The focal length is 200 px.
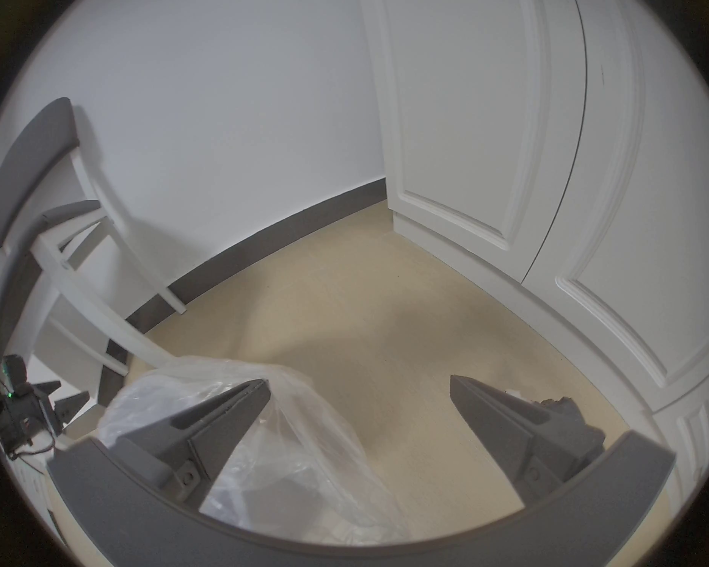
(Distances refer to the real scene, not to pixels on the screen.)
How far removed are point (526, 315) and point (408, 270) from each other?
295 millimetres

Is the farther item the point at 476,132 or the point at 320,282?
the point at 320,282

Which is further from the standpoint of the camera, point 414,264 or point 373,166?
point 373,166

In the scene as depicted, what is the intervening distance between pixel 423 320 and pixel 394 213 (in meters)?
0.335

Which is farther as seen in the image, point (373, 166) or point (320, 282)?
point (373, 166)

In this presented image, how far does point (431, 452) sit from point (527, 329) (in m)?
0.309

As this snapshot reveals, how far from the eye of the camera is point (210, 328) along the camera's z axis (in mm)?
465

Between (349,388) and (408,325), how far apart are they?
16.8cm

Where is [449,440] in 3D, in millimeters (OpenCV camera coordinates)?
(147, 245, 236)

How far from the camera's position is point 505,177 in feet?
0.765

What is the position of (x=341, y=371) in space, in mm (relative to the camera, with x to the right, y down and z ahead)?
(-24, 164, 347)

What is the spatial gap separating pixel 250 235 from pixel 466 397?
0.662 meters

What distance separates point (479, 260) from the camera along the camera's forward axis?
14.79 inches

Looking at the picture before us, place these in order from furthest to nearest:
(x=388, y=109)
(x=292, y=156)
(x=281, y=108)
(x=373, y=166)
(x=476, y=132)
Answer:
(x=373, y=166)
(x=292, y=156)
(x=281, y=108)
(x=388, y=109)
(x=476, y=132)

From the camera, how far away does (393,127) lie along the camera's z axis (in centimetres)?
36.1

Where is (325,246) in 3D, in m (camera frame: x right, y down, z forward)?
(-0.093, -0.119, 0.620)

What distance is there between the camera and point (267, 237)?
609 mm

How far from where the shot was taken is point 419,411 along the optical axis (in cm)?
27.8

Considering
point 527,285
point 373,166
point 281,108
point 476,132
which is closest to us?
point 476,132

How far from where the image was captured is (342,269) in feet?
1.751

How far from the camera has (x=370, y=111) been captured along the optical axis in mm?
528

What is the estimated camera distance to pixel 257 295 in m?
0.521

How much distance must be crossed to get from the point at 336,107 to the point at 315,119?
80 mm
